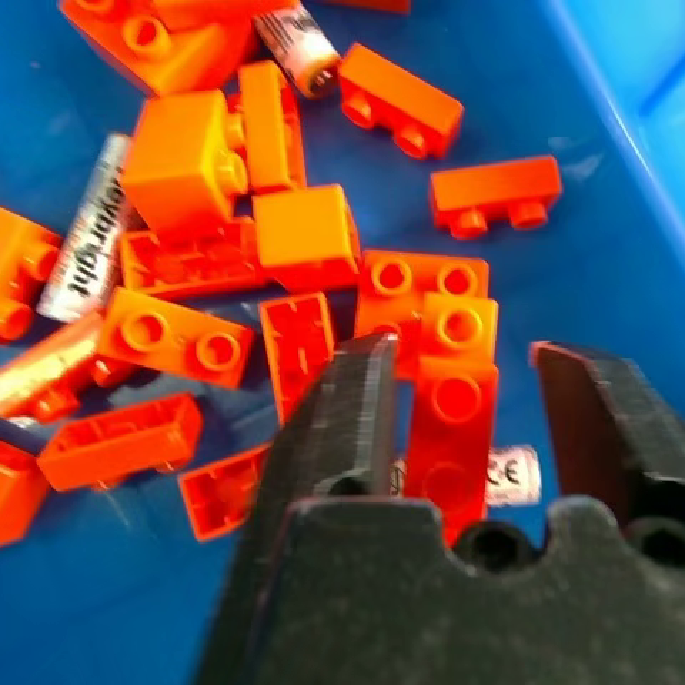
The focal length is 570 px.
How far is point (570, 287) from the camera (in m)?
0.138
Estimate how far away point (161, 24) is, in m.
0.124
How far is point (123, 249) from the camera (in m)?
0.126
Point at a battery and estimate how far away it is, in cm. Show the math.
Location: (288, 32)
Edge pixels: (280, 63), (324, 34)
Span in the image = sqrt((324 - 280)^2 + (63 - 34)^2) = 53 px
Actual span: about 1.3 cm
Distance = focal length * actual span / span in the image = 570 * 1.3 / 53 = 14.0 cm
